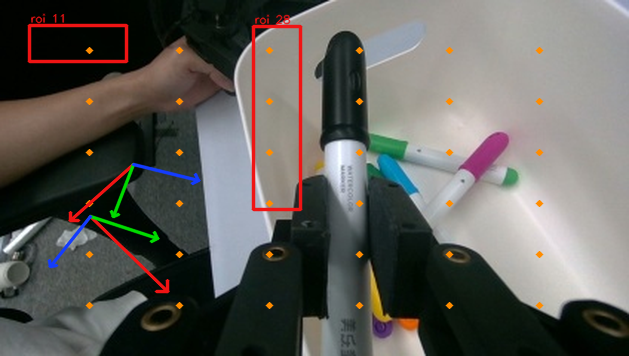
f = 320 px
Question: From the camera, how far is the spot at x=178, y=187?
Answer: 1182 mm

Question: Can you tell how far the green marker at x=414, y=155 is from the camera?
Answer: 277 mm

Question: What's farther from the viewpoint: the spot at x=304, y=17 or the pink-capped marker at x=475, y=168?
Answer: the pink-capped marker at x=475, y=168

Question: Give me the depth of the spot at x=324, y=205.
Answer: 85 mm

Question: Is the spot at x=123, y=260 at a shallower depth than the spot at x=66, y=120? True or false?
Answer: false

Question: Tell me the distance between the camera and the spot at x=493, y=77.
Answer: 244 mm

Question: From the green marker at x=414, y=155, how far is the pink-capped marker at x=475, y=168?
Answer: 50 mm

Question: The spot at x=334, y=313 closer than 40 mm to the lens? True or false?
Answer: false

